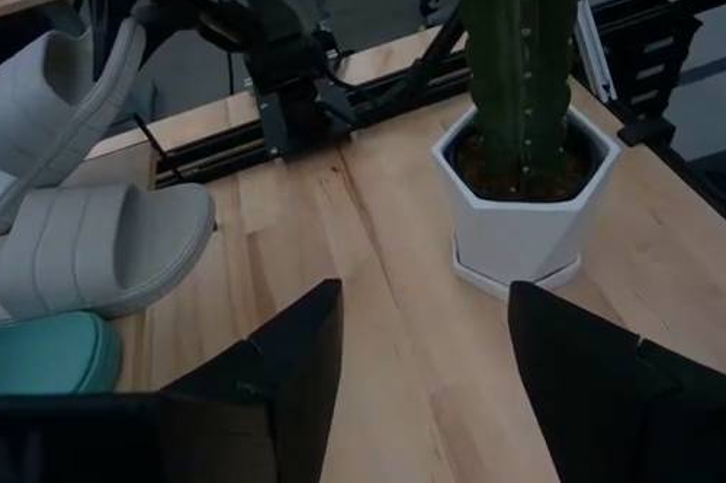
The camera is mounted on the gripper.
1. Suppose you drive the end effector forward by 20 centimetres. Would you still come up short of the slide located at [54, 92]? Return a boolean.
true
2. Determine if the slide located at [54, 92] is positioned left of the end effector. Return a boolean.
true
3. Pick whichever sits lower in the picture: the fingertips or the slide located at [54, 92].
the fingertips
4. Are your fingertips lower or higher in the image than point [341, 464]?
higher
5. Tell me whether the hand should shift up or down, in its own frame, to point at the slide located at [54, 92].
up
